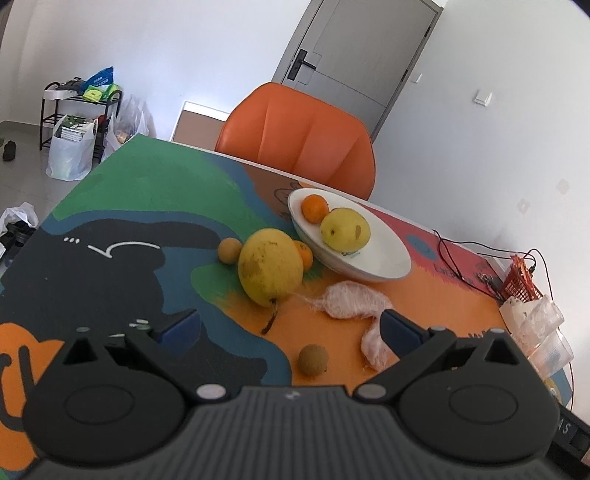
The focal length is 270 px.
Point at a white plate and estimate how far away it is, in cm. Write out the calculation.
Pixel: (384, 259)
Edges: (288, 199), (404, 276)
Size in the image = sqrt((404 - 288)^2 + (276 - 199)^2) = 139 px
Actual size: about 19.1 cm
Depth = focal length * actual size / size in the image = 270 * 19.1 / 139 = 37.1 cm
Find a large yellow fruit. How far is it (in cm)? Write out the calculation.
Pixel: (345, 230)
Edges: (328, 214), (362, 248)
Size in the image = sqrt((362 - 328)^2 + (248 - 214)^2) = 48 px
Actual size: about 6.3 cm
Depth = focal length * actual size / size in the image = 270 * 6.3 / 48 = 35.4 cm
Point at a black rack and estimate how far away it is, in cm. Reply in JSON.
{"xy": [115, 97], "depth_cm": 134.8}
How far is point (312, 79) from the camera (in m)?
1.62
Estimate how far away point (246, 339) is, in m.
0.22
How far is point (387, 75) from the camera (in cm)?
163.5
